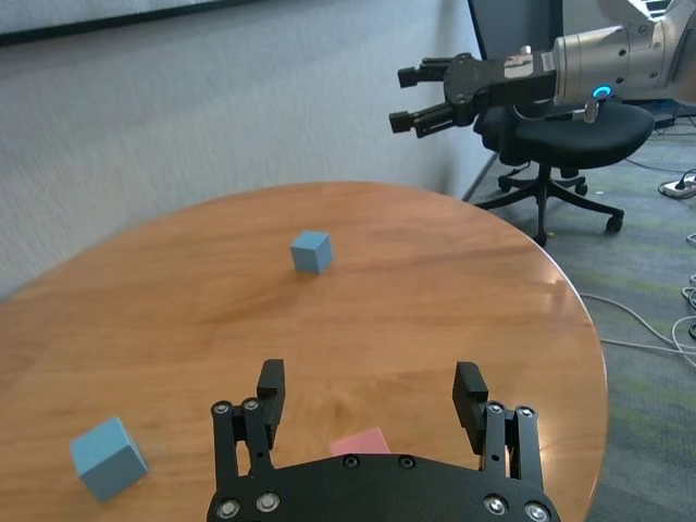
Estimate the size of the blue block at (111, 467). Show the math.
Actual size ~ 4.0 cm
Edge pixels: (89, 432), (124, 487)
Apparent size = sqrt((124 - 89)**2 + (487 - 432)**2) = 65 px
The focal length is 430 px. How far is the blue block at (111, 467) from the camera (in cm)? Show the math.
Depth = focal length * actual size / apparent size = 430 * 4.0 / 65 = 26.5 cm
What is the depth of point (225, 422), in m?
0.140
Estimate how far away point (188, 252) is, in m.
0.510
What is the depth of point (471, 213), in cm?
49.1
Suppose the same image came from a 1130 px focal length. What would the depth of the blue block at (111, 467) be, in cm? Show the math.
Depth = focal length * actual size / apparent size = 1130 * 4.0 / 65 = 69.5 cm
